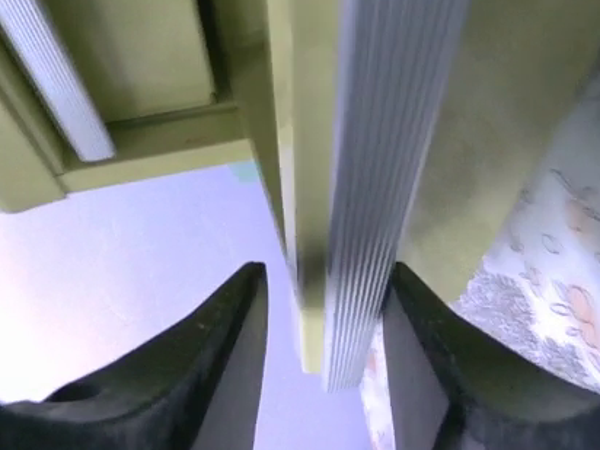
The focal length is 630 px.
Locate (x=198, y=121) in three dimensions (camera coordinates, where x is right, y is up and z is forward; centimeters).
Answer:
(-4.0, 4.1, 25.1)

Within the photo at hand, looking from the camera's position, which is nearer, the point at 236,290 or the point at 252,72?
the point at 236,290

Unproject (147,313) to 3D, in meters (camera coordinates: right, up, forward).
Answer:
(-0.185, -0.108, 0.784)

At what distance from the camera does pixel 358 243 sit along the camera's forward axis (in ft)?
0.36

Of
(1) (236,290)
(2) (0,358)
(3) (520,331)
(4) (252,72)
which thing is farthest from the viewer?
(2) (0,358)

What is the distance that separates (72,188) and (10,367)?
0.61 meters

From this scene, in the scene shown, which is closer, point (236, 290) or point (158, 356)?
point (158, 356)

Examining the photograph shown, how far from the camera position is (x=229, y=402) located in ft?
0.33

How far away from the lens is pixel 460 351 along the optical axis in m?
0.09

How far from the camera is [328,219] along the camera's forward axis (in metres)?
0.10

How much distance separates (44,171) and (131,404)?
0.618 ft

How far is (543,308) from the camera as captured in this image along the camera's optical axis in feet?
0.60

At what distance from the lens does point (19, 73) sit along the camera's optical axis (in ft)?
0.67

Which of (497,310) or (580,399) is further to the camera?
(497,310)

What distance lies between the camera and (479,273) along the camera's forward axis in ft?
0.75

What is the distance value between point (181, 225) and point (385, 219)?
0.70 meters

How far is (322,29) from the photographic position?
6.7cm

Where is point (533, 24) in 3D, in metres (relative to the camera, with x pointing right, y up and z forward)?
(0.035, 0.030, 0.091)

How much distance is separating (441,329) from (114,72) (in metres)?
0.17

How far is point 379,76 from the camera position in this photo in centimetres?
7.1

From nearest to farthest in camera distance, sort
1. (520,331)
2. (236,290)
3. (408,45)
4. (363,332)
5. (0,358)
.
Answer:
(408,45) → (236,290) → (363,332) → (520,331) → (0,358)

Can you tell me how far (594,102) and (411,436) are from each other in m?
0.08

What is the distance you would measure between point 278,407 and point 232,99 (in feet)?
1.98
